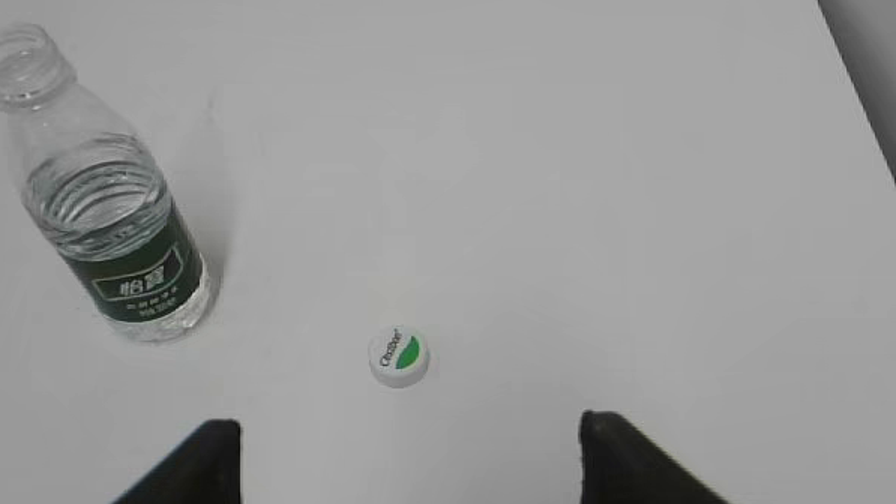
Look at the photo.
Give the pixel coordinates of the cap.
[401, 357]
